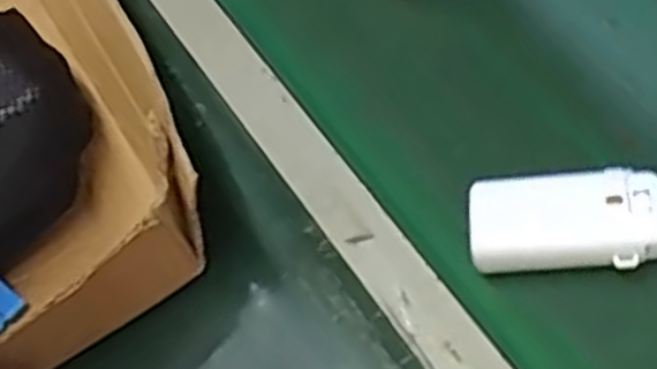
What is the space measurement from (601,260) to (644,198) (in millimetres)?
36

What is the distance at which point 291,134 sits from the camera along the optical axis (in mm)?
497

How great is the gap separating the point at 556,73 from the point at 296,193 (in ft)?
0.583

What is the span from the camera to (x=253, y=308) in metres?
0.442

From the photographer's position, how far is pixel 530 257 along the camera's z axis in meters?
0.420

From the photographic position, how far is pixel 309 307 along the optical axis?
1.414ft

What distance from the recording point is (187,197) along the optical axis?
16.25 inches

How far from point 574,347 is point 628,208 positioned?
0.072m

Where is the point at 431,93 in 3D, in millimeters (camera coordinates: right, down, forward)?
(64, -56, 559)

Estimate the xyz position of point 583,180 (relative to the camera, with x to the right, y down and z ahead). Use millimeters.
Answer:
(123, -2, 426)

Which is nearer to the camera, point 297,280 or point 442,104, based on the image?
point 297,280

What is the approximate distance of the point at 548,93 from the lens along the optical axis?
20.84 inches

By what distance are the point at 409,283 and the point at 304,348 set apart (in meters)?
0.058

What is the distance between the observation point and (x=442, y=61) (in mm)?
557

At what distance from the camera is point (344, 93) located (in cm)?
57.4

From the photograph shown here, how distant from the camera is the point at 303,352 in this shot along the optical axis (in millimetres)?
422

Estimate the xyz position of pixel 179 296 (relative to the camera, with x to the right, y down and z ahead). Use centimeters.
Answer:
(-6.9, 5.3, 44.9)

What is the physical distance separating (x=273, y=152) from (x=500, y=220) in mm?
132

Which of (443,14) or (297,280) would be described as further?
(443,14)
